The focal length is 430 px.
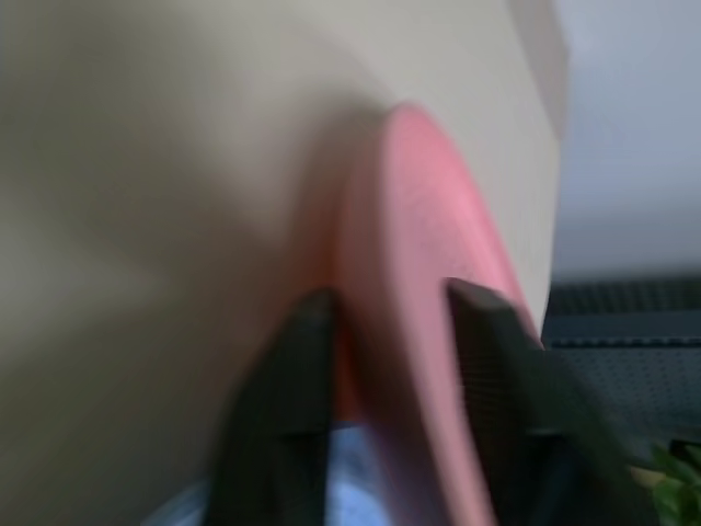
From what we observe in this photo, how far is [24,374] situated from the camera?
0.08 meters

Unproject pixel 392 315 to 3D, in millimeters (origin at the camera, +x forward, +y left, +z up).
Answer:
(85, -9, -10)

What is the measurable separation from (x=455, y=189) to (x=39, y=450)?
183 mm

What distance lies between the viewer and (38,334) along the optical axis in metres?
0.08

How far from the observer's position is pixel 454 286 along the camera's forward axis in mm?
89

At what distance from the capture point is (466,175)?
0.22 m

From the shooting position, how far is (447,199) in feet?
0.67

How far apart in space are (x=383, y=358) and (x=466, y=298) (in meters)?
0.02

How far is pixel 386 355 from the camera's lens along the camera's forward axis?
8.3cm

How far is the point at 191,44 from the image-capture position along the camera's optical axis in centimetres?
10.6

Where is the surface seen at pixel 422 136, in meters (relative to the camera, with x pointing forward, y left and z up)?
(0.172, -0.031, 0.050)

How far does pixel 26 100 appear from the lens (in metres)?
0.08

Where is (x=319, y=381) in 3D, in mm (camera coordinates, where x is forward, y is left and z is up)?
(68, 4, -19)

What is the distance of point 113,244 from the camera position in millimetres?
88
